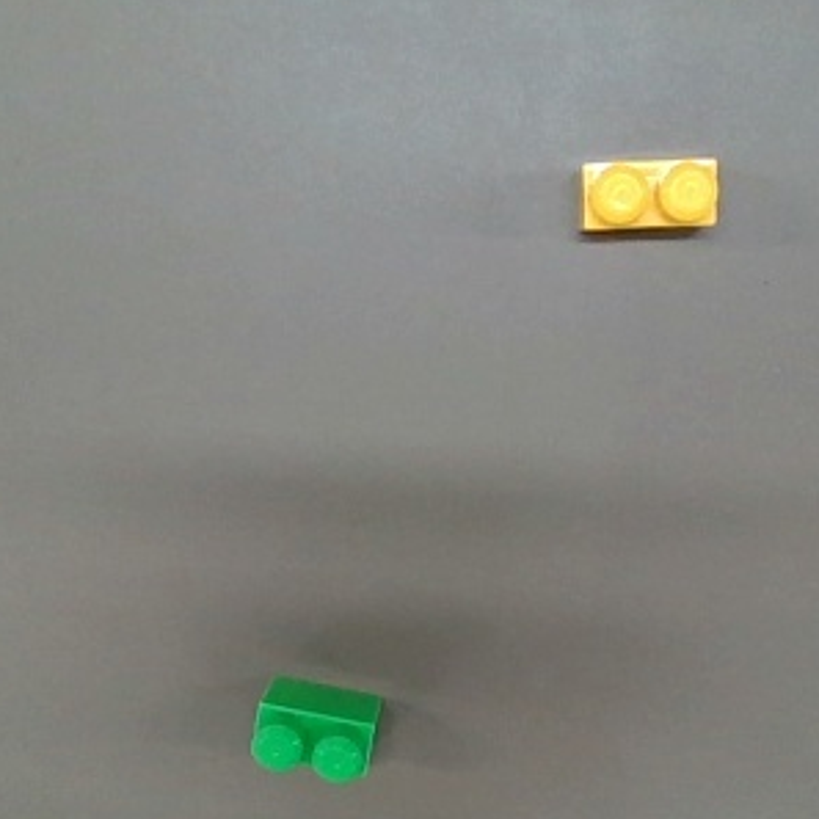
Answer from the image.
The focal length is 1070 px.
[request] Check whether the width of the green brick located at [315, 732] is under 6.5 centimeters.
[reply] yes
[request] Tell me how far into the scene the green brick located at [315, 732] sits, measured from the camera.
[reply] Estimated at 55.9 centimeters.
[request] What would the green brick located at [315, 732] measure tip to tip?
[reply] Around 6.5 centimeters long.
